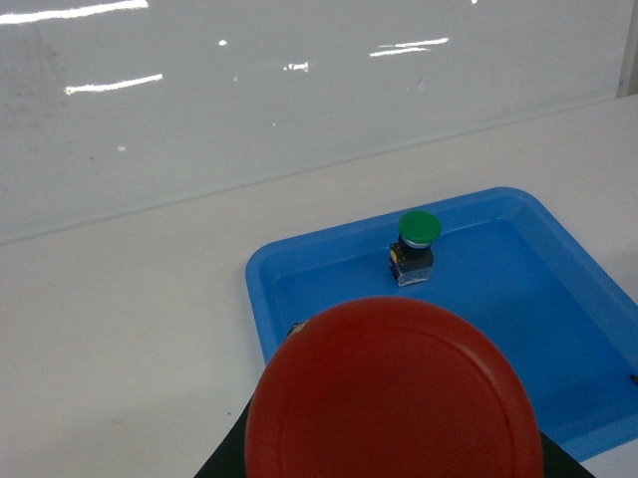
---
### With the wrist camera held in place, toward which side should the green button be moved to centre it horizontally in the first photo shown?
left

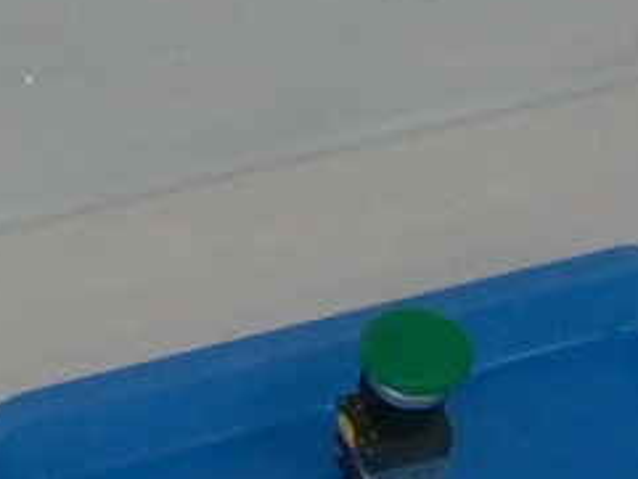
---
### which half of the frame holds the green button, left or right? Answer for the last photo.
right

